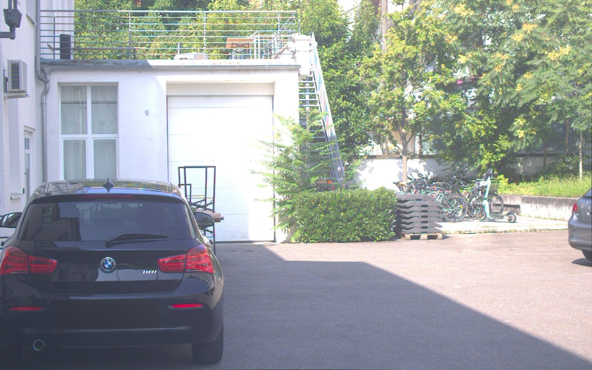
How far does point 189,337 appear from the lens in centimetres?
744

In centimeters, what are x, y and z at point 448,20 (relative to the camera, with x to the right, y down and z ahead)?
(437, -452, 2988)

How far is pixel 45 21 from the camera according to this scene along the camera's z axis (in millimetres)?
22719

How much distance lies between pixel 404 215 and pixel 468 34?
10368mm

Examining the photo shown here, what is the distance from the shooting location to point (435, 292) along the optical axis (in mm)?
12909

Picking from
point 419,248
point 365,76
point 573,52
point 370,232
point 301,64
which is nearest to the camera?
point 419,248

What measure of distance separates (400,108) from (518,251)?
10657 mm

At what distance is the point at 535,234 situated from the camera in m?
23.7

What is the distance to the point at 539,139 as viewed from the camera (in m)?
30.6

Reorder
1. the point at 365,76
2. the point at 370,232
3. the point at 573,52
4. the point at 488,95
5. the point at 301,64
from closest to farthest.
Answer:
the point at 370,232 < the point at 301,64 < the point at 573,52 < the point at 488,95 < the point at 365,76

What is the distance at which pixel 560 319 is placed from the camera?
10718 mm

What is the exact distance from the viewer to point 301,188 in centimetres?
2368

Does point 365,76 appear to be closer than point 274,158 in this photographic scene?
No

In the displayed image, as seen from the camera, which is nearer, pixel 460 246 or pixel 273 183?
pixel 460 246

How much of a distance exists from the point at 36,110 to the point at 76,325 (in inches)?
583

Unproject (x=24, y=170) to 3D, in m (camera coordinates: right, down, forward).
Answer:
(-5.08, -0.19, 19.91)

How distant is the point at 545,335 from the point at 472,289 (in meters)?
3.34

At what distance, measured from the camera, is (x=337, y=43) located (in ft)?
116

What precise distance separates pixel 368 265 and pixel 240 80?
8125 mm

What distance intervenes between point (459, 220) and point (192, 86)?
25.2 ft

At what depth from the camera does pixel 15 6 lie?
18554 millimetres

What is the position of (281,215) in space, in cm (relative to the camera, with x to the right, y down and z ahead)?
(-29, 78, 2397)
